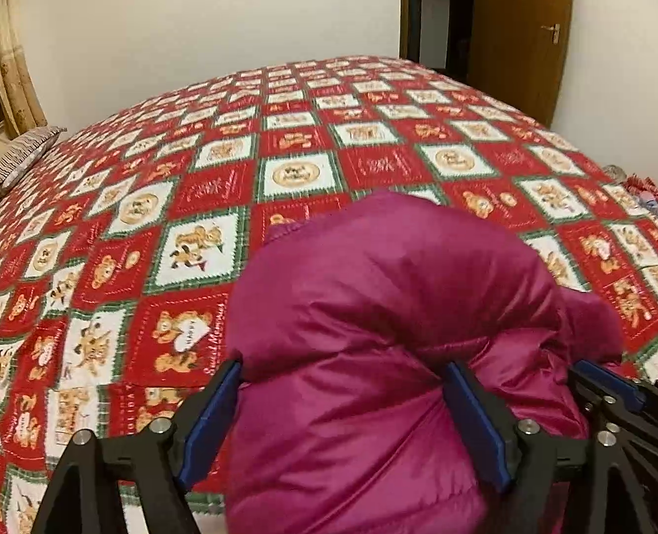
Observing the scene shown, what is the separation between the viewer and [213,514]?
105mm

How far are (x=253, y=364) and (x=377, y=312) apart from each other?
1.84 inches

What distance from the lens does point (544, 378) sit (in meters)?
0.094

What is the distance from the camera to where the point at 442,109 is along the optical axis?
0.469m

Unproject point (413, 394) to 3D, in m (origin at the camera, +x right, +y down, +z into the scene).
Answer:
(0.029, 0.044, 0.096)

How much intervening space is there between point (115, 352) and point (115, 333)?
0.058 feet

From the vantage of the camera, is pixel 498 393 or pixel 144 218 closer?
pixel 498 393

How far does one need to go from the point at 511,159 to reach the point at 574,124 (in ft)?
6.115

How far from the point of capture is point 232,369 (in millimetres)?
100

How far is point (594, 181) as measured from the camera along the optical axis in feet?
1.023

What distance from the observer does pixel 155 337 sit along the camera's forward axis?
18.3 centimetres

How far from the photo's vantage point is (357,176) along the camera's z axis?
0.305m

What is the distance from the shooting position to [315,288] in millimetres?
102

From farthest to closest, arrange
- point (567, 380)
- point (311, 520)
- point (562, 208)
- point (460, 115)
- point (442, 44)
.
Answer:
point (442, 44) > point (460, 115) > point (562, 208) > point (567, 380) > point (311, 520)

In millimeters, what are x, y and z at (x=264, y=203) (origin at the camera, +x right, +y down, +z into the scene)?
(-61, -61, 280)

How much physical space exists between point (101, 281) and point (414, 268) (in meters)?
0.271

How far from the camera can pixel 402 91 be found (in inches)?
21.65

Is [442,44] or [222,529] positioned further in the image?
[442,44]

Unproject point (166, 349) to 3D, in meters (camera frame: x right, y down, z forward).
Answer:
(-0.109, 0.053, 0.177)

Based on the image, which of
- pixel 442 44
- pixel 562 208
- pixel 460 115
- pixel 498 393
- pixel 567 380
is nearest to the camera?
pixel 498 393

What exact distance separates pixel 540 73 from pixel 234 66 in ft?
6.547

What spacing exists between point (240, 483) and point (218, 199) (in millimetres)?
265

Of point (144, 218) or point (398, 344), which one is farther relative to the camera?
point (144, 218)
